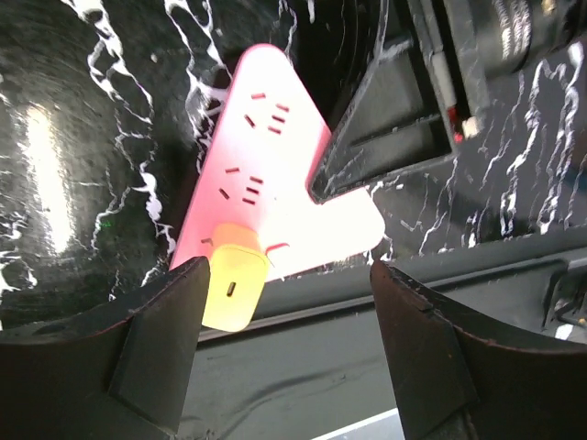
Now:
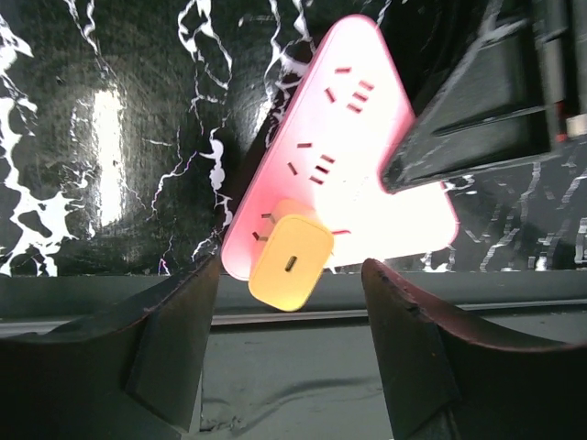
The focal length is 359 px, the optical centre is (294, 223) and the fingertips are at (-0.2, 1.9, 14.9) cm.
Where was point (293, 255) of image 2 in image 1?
[232, 281]
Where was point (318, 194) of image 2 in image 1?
[253, 214]
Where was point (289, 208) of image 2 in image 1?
[225, 233]
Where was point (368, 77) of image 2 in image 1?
[282, 100]
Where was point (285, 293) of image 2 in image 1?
[230, 316]
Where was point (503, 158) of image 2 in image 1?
[414, 161]
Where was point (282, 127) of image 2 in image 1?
[209, 154]
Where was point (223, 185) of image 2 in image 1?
[161, 215]
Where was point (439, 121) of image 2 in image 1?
[353, 134]
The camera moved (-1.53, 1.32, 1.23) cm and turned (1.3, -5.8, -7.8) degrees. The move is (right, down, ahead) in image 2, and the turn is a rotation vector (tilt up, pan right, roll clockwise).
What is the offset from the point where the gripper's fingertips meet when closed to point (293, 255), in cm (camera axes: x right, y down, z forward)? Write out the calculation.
Match in image 1: (232, 281)
Lens distortion: small
Corrected for the turn = (232, 281) rotated by (-1.3, 5.8, 7.8) degrees = (261, 282)
Parallax in x = 261 - 293 = -32 px
Pixels from centre = 261 - 294 = -33 px
Depth = (focal length * move right - pixels from centre * move ahead) / parallax = (359 * (-1.53) - (-33) * 1.23) / (-32) = (-549.27 - (-40.59)) / (-32) = -508.68 / (-32) = 15.9 cm
Right of the camera = (x - centre x) * depth / focal length = (293 - 294) * 15.9 / 359 = 0.0 cm
Down from the camera = (y - centre y) * depth / focal length = (255 - 223) * 15.9 / 359 = 1.4 cm
Offset = (right, down, depth) - fingertips = (0.0, 1.4, 15.9) - (-0.2, 1.9, 14.9) = (0.2, -0.5, 1.0) cm
If I closed now, would that point be between the fingertips? maybe
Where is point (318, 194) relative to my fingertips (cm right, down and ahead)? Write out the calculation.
Match in image 1: (253, 214)
Lens distortion: small
Corrected for the turn = (253, 214) rotated by (-1.3, 5.8, 7.8) degrees = (290, 219)
Parallax in x = 290 - 318 = -28 px
Pixels from centre = 290 - 294 = -4 px
Depth = (focal length * move right - pixels from centre * move ahead) / parallax = (359 * (-1.53) - (-4) * 1.23) / (-28) = (-549.27 - (-4.92)) / (-28) = -544.35 / (-28) = 19.4 cm
Right of the camera = (x - centre x) * depth / focal length = (318 - 294) * 19.4 / 359 = 1.3 cm
Down from the camera = (y - centre y) * depth / focal length = (194 - 223) * 19.4 / 359 = -1.6 cm
Offset = (right, down, depth) - fingertips = (1.3, -1.6, 19.4) - (-0.2, 1.9, 14.9) = (1.5, -3.5, 4.5) cm
If I closed now, would that point be between the fingertips? no
